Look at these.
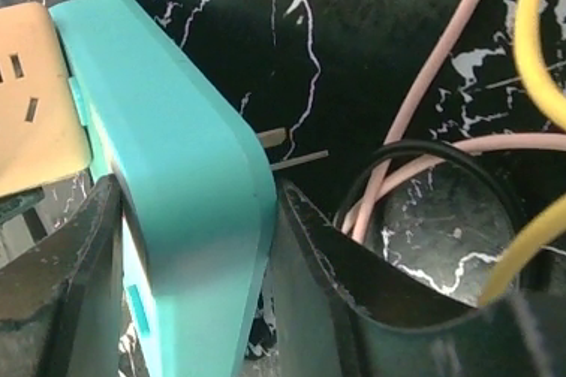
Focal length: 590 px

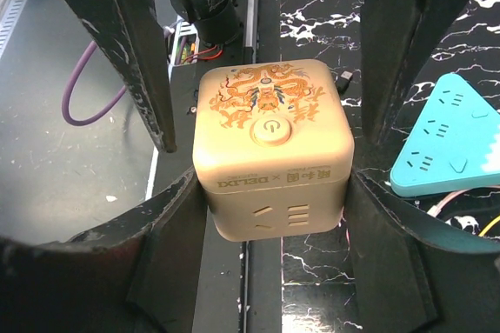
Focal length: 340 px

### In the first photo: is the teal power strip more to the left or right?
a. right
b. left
b. left

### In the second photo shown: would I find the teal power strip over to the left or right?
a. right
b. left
a. right

